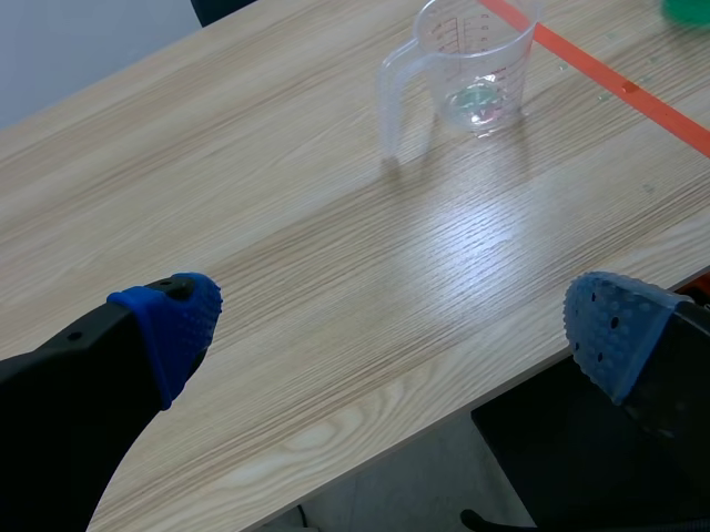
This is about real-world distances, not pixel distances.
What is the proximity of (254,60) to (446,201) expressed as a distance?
0.323 m

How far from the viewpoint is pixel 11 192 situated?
1.618 feet

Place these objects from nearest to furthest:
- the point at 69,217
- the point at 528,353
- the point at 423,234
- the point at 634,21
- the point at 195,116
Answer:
the point at 528,353
the point at 423,234
the point at 634,21
the point at 69,217
the point at 195,116

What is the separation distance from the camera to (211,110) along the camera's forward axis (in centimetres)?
48.7

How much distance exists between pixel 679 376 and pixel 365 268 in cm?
26.5

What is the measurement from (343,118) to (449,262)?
198mm

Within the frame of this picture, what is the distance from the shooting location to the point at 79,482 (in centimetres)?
7.2

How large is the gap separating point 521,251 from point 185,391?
0.266 metres

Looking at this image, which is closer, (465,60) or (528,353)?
(528,353)

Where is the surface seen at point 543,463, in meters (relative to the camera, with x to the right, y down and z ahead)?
(0.189, 0.194, 0.442)

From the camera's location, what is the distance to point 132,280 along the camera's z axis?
1.264 ft

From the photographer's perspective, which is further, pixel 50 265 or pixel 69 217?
pixel 69 217

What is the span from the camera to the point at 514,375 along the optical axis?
0.274 m

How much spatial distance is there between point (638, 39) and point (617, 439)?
37.7cm

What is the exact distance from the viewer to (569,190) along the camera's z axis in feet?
1.086

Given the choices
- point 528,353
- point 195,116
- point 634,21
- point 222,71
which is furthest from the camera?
point 222,71

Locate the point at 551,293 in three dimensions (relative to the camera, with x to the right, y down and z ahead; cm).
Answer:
(13.1, 1.3, 29.4)

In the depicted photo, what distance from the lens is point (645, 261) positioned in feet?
0.953

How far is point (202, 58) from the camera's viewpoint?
54.7 cm

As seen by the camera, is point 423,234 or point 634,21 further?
point 634,21

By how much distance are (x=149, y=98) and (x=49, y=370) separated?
1.831ft

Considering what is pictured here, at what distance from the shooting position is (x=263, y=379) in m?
0.311

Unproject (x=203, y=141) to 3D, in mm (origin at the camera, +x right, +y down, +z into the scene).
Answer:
(-165, -142, 461)
